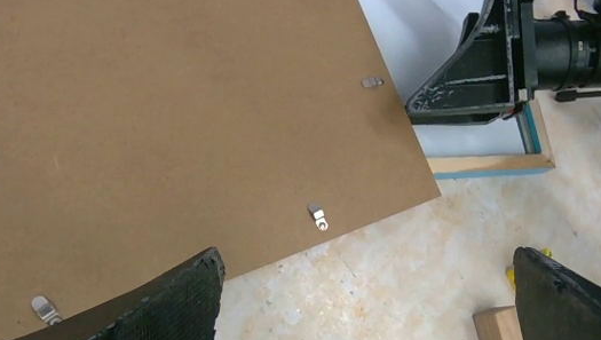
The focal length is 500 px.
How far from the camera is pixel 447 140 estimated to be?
456mm

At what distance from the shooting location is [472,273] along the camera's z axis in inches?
16.80

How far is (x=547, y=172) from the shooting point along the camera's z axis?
496 mm

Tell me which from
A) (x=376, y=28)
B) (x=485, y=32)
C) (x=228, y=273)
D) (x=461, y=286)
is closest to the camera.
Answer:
(x=228, y=273)

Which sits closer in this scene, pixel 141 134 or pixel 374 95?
pixel 141 134

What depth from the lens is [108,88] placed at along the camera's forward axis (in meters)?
0.357

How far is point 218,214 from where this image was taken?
35.1cm

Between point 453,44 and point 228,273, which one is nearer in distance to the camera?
point 228,273

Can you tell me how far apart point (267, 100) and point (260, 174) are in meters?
0.061

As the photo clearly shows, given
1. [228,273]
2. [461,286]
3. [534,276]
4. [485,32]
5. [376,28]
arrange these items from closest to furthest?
[534,276] → [228,273] → [485,32] → [461,286] → [376,28]

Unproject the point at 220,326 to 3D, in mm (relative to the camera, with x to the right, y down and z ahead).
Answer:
(-54, 109, 346)

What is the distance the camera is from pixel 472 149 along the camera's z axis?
463mm

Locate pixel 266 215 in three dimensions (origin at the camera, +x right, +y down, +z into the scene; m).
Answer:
(-0.023, 0.033, 0.361)

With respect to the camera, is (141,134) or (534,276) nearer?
(534,276)

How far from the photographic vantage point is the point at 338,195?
1.255 feet

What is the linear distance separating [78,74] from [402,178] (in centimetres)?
24.7

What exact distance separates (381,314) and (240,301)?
0.113m

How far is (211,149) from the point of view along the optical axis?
1.189ft

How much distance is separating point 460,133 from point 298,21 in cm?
18.3

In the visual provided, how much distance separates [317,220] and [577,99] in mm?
359

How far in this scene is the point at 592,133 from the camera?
0.539 metres

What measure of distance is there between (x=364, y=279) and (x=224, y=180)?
0.444 ft

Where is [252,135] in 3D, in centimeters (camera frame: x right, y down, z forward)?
(-3.4, -2.5, 37.6)
